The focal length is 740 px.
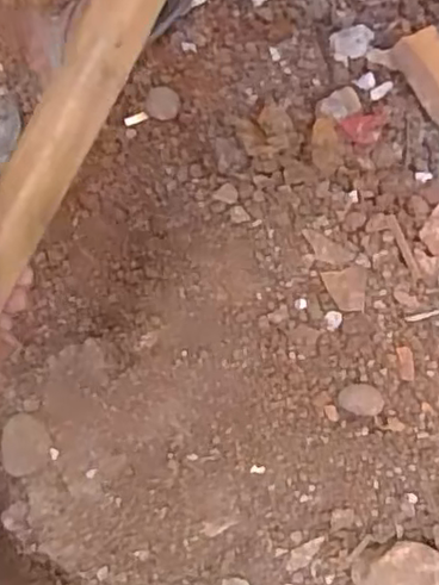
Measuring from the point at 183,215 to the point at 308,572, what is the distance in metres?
0.40

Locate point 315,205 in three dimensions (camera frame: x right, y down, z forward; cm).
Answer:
(10.4, -9.2, 81.0)

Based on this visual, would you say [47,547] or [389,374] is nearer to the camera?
[47,547]

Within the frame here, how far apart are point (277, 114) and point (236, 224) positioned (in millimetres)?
138

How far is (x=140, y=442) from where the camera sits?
0.69 m

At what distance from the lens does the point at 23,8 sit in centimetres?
91.9

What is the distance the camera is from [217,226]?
2.693 feet

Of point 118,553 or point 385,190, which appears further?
point 385,190

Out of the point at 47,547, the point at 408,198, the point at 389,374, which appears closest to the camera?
the point at 47,547

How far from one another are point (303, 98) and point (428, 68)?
14.0cm

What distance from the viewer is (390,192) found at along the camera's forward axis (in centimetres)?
80.9

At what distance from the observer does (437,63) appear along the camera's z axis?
830mm

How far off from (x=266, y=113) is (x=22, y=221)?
462 mm

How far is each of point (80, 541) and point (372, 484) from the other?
280mm

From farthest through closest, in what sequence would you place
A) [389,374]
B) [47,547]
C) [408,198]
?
[408,198] > [389,374] > [47,547]

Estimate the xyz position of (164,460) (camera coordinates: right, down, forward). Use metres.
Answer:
(-0.052, 0.159, 0.688)

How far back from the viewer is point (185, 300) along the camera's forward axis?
30.28 inches

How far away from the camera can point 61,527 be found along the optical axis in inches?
26.12

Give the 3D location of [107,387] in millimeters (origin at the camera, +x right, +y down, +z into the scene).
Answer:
(-105, 92, 704)

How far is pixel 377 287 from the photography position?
2.528ft

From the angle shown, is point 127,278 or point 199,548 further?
point 127,278

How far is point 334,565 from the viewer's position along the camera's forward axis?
0.68 meters

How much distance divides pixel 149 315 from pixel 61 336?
88mm
